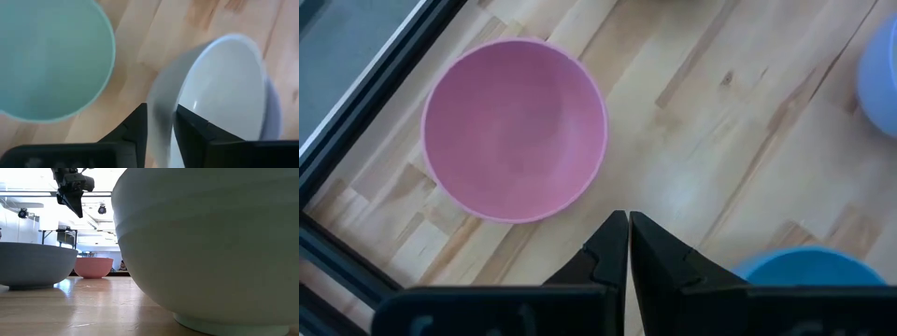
Looking at this photo, what's the depth of the pink bowl at <515, 131>? 301 mm
How far off is the pink bowl at <515, 131> from the spot at pixel <817, 289>? 293 mm
How much farther from the viewer is the spot at pixel <519, 174> than the spot at pixel <817, 289>? 262 mm
If you measured straight from the spot at pixel <489, 181> to the spot at pixel <645, 158> with a ruler, what would you get? 154 mm
quick q: the spot at pixel <602, 60> under 800 mm from the cam? yes
How far away from the viewer does the spot at pixel <377, 65> sit? 304 mm
How far away does the spot at pixel <645, 158> sit from the point where this was shot? 310 mm
In three-dimensional space, how far apart are the spot at pixel <519, 174> and the spot at pixel <602, 60>? 148 mm
